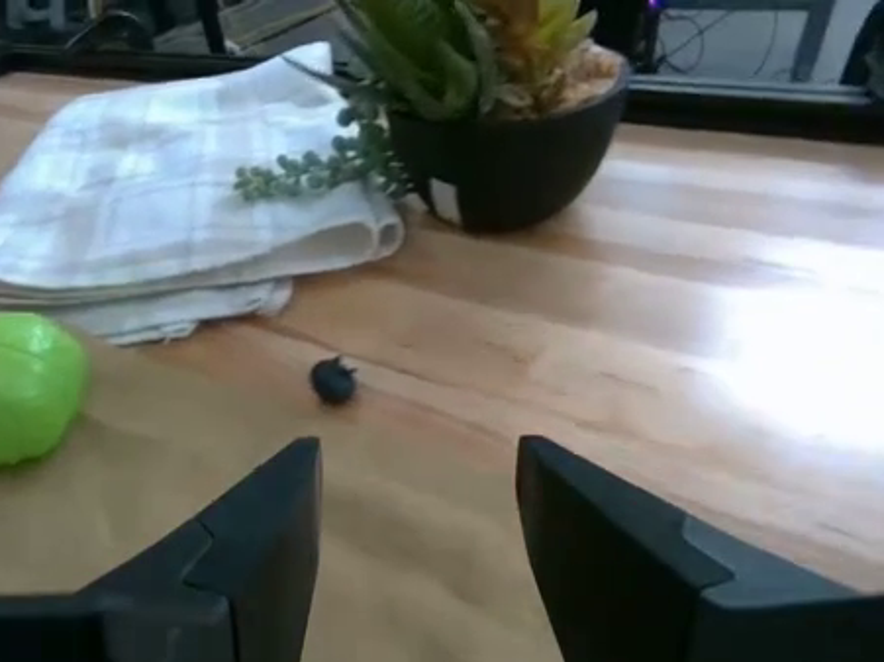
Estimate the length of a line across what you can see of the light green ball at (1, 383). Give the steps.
Real span ≈ 4.8 cm
Endpoints: (1, 314), (1, 465)
Apparent span = 465 − 314 = 151 px
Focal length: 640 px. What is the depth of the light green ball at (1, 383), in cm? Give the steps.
Depth = focal length × real span / apparent span = 640 × 4.8 / 151 = 20.3 cm
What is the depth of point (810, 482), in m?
0.17
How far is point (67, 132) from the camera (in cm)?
38.6
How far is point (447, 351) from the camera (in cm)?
22.7
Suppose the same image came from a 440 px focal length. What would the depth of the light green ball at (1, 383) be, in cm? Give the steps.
Depth = focal length × real span / apparent span = 440 × 4.8 / 151 = 14.0 cm
